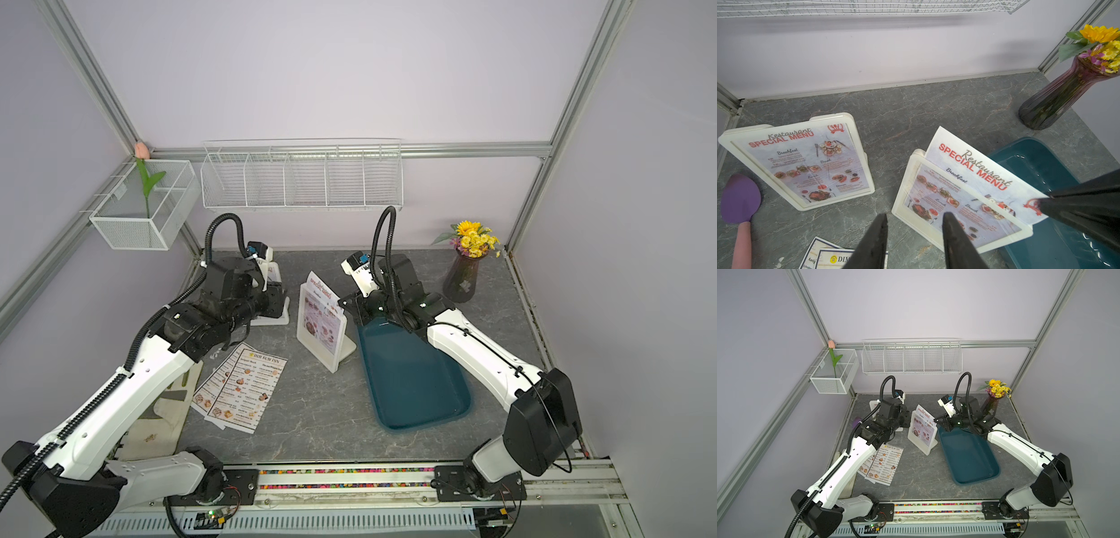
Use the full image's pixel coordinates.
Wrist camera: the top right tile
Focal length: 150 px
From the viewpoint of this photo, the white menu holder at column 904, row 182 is 25.4 cm away.
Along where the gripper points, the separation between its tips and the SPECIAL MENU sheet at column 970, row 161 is 7.6 cm.
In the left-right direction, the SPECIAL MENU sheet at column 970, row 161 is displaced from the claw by 6.5 cm to the right.
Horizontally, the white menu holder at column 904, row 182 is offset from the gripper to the left.
